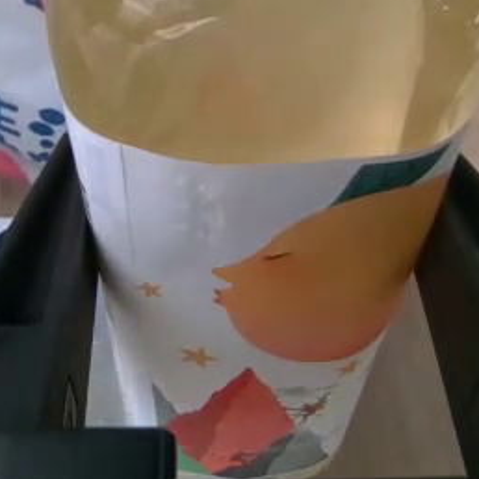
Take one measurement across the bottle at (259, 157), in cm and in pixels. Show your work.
True size ≈ 5.4 cm
Endpoints: (77, 157), (455, 157)
Size in pixels = 455 - 77 = 378 px
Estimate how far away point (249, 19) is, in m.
0.072
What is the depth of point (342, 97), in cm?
7.4
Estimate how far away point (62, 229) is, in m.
0.096
